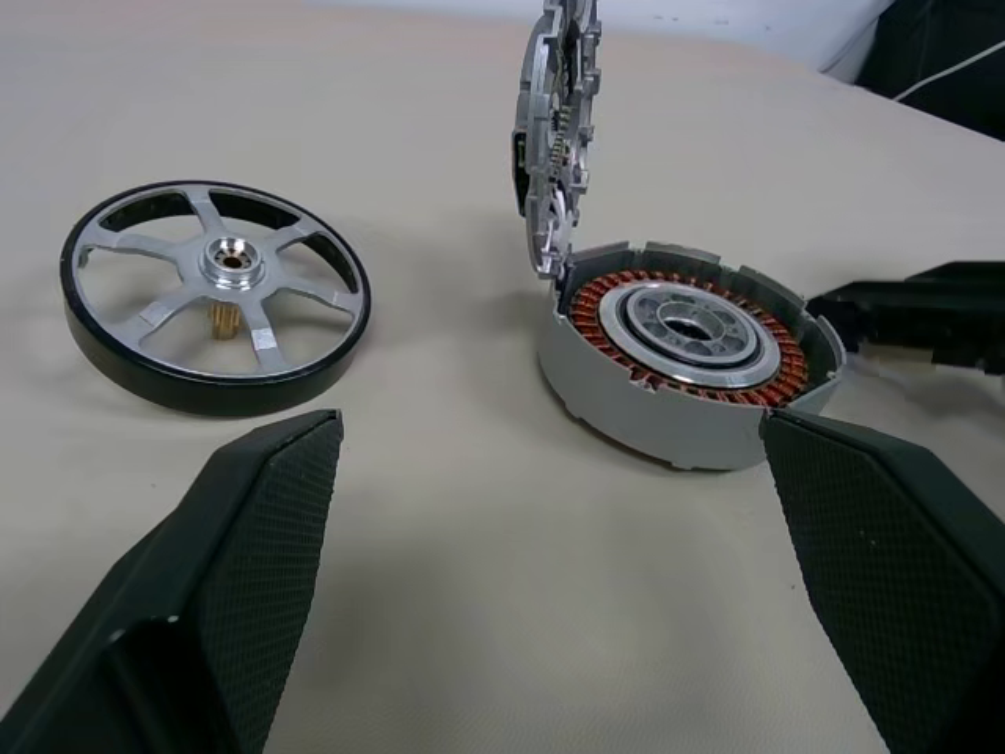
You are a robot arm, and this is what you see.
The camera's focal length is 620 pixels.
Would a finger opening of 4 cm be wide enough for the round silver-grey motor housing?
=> No
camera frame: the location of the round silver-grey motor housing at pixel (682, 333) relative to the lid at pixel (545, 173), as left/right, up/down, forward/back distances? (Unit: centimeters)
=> Right: 4.8 cm, down: 3.6 cm, forward: 4.9 cm
